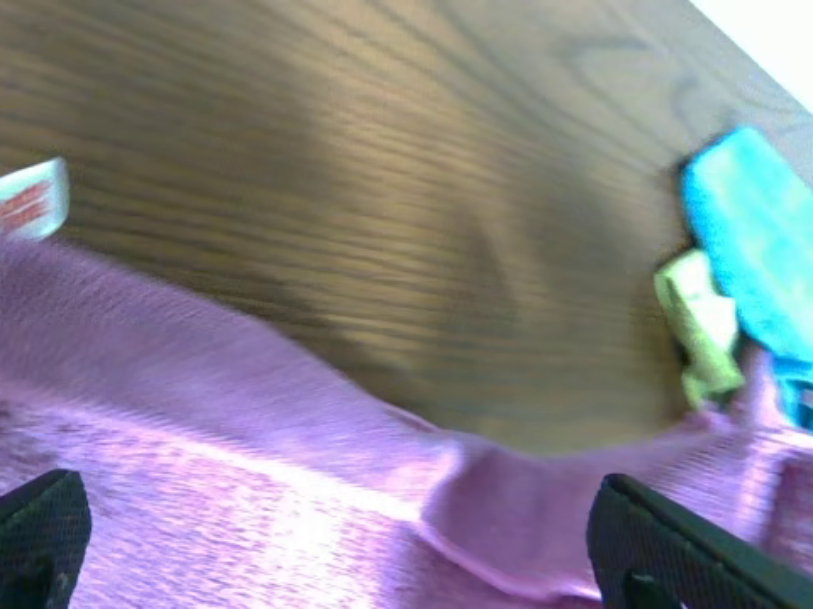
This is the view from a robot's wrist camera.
(1) Which way must the camera pan, left or right, for the light green cloth seen at <698, 312> to arrive at the middle of the frame?
Solution: right
(2) If I add a logo on one half, which half keeps it off the white tag seen at <21, 197>, right or left?
Solution: right
(3) Would the white tag seen at <21, 197> appear on the left or right if this photo were shown unmirrored?
Solution: left
